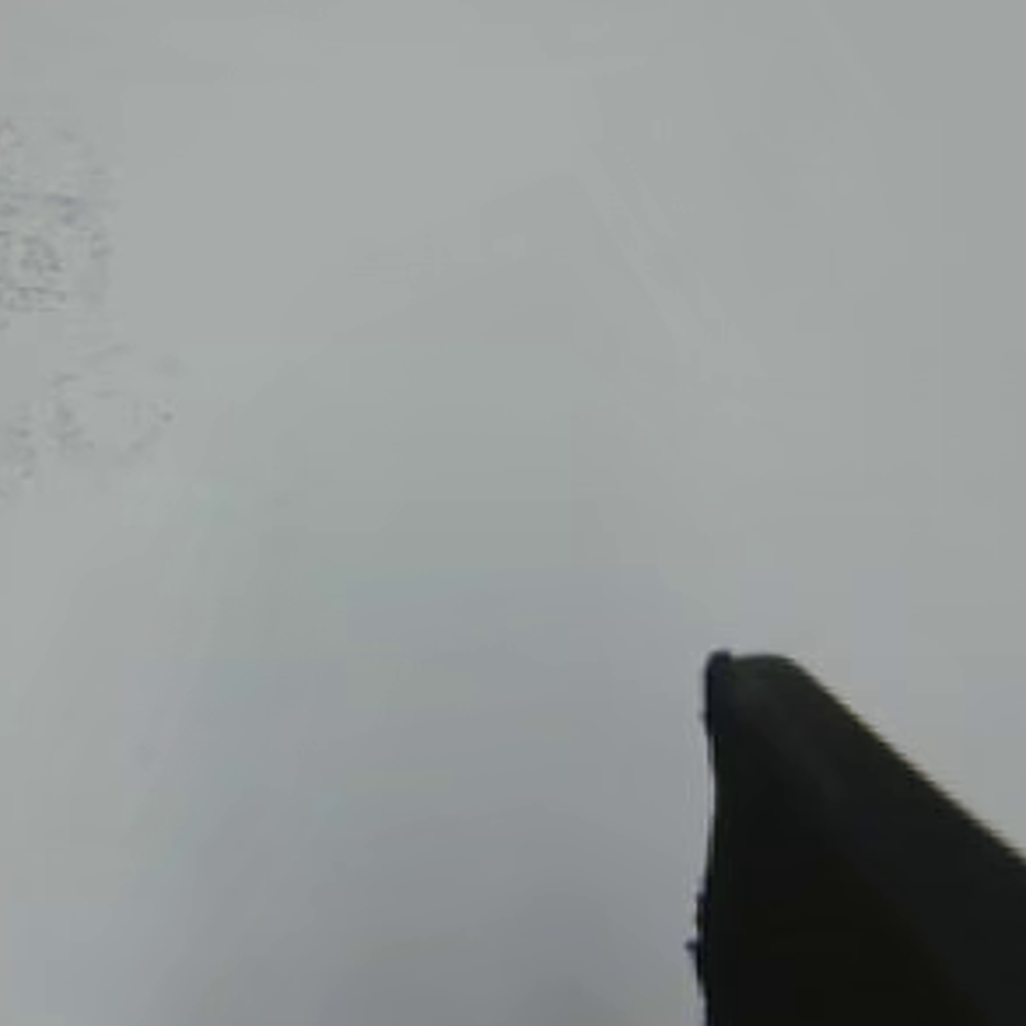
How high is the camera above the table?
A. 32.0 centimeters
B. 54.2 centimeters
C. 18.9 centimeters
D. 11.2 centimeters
A. 32.0 centimeters

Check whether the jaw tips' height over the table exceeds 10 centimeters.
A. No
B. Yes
B. Yes

